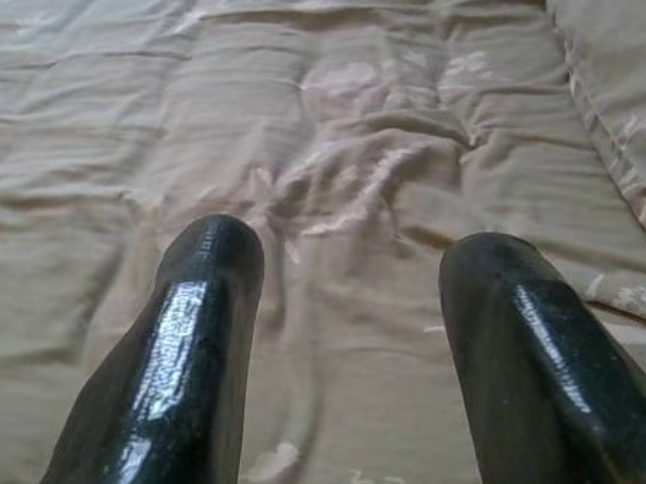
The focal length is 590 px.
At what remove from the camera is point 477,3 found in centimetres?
66.1

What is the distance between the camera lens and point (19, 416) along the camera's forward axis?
0.344 m

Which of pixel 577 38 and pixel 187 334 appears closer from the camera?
pixel 187 334

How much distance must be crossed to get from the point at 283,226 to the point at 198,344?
0.377 meters

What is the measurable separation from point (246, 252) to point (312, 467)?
25.9 cm

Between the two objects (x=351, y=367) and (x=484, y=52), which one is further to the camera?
(x=484, y=52)

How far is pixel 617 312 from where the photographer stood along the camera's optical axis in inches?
14.80

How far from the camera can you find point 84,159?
50.4 cm

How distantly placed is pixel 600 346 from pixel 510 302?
0.012 m

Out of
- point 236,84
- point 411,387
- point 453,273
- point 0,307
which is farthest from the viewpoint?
point 236,84

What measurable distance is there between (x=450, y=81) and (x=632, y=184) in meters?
0.215

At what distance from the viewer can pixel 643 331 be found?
0.365 meters

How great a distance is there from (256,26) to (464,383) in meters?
0.624

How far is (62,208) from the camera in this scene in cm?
46.1

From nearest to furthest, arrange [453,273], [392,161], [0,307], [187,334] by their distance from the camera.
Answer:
[187,334] → [453,273] → [0,307] → [392,161]

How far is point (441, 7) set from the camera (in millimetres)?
659

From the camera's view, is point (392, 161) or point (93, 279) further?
point (392, 161)

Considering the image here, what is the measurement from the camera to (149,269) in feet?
1.365

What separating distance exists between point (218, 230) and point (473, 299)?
0.041m

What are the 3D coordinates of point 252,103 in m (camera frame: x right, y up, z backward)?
(-0.068, 0.134, -0.557)

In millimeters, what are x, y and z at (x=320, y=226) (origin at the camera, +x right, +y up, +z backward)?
(-2, 12, -439)

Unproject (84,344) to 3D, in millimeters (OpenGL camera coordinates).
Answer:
(-155, -67, -376)

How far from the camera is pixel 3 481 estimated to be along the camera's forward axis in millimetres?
320
